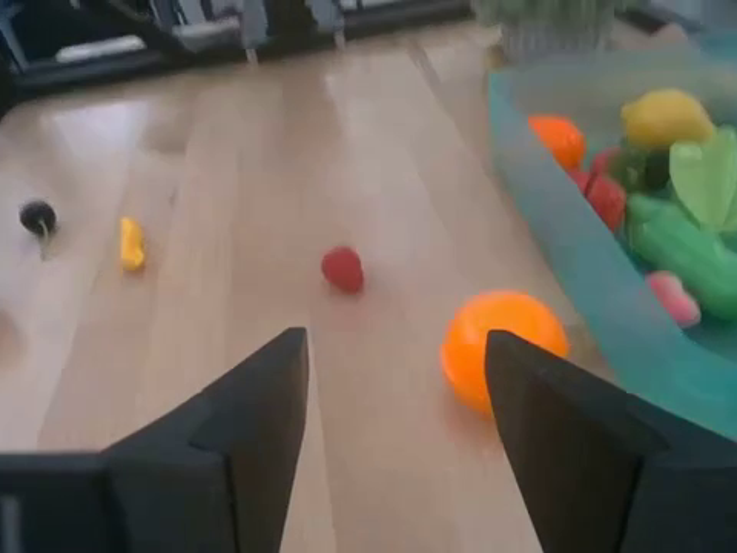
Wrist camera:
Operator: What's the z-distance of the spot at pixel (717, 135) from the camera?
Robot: 29 cm
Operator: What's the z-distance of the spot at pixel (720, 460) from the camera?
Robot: 6 cm
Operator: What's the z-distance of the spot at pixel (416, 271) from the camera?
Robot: 30 cm
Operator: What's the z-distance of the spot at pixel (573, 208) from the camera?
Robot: 24 cm
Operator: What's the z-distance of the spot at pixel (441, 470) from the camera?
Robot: 21 cm
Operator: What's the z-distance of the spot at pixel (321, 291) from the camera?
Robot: 30 cm
